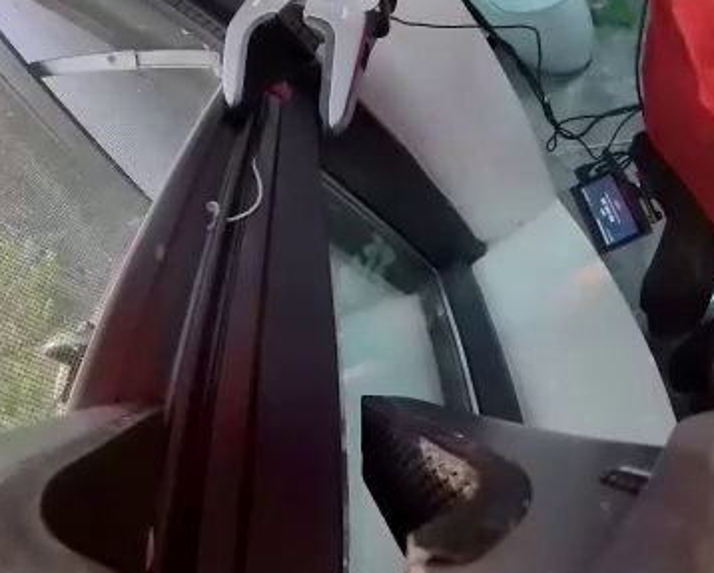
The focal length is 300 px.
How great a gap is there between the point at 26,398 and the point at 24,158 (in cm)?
35.9

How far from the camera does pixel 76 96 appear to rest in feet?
0.960

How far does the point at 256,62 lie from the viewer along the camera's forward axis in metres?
0.199

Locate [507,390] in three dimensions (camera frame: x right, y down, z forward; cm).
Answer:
(32.7, 22.2, 64.2)

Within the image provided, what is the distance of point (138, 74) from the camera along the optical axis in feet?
1.005

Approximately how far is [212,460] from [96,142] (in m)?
0.562

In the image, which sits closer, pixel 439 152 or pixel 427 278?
pixel 439 152

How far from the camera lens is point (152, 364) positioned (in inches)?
3.46

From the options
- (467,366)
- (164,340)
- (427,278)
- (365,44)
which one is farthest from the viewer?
(427,278)

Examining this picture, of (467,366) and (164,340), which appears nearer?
(164,340)

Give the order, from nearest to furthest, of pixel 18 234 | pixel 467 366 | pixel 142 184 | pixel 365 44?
pixel 365 44
pixel 18 234
pixel 142 184
pixel 467 366

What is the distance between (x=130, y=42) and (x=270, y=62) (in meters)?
0.296

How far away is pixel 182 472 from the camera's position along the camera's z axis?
0.084 metres

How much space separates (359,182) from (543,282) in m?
0.491

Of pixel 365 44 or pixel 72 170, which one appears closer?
pixel 365 44

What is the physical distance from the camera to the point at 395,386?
0.783m

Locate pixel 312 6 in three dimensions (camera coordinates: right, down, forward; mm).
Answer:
(-21, -204, 167)

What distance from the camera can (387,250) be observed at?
73.2 cm

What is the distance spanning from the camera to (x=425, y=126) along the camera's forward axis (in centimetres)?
51.9

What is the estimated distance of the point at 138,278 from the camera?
0.092 m

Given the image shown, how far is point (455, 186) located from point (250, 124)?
1.742ft

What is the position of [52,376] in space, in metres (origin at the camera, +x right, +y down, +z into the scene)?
(-0.390, 0.137, 0.269)

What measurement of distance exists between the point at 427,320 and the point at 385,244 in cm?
23.5
